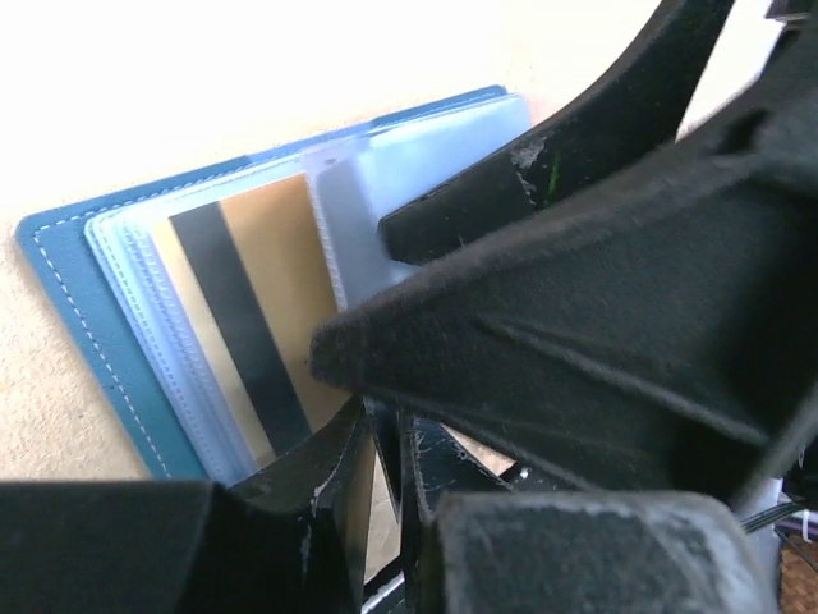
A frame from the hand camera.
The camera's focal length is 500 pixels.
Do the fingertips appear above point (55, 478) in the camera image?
Yes.

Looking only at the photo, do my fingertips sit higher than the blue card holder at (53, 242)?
No.

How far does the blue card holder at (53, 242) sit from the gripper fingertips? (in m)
0.092m away.

